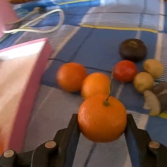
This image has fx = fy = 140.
- For my lab report, what is the width of the red fruit near column 125, row 70? Answer in a sentence.
- The estimated width of the red fruit near column 125, row 70 is 0.032m.
- what depth is the red fruit near column 125, row 70 at
Answer in a sentence.
- In this image, the depth of the red fruit near column 125, row 70 is roughly 0.179m.
- The dark round fruit near column 132, row 49 — depth? Answer in a sentence.
- The camera's distance to the dark round fruit near column 132, row 49 comes out to 0.200m.
